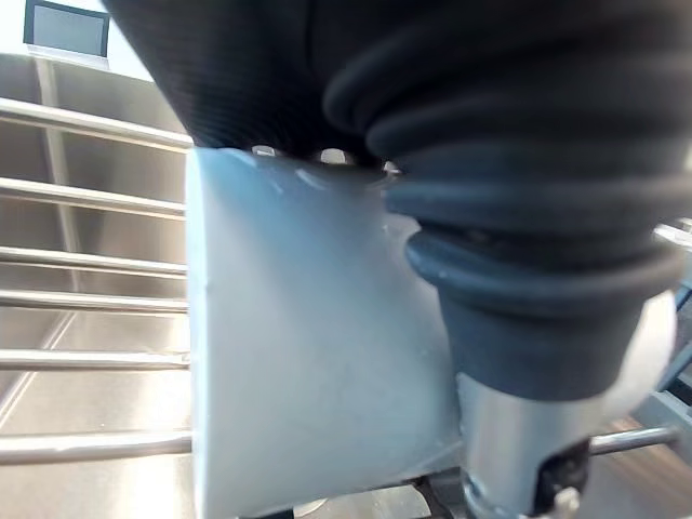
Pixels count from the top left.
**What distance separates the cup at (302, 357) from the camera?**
It's about 69 mm away.

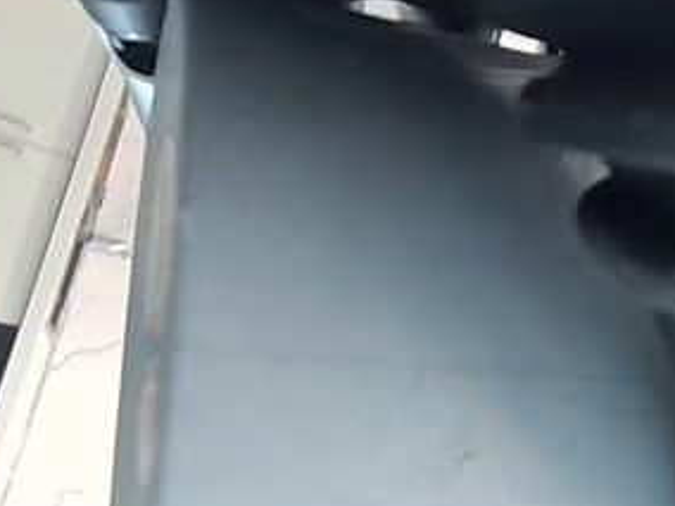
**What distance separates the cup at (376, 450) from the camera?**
It's about 67 mm away.

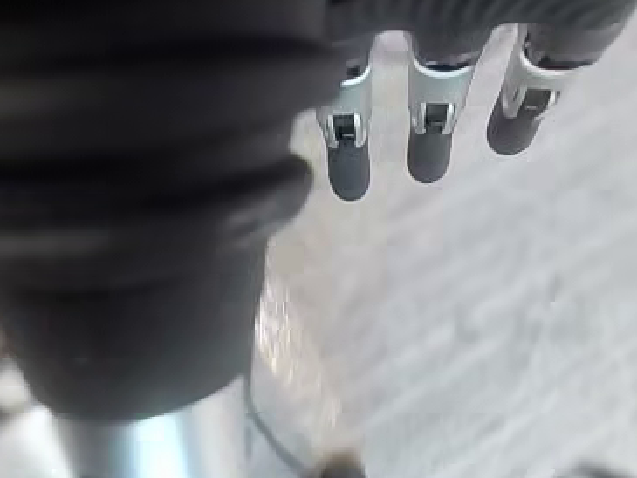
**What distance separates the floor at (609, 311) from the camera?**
It's about 797 mm away.

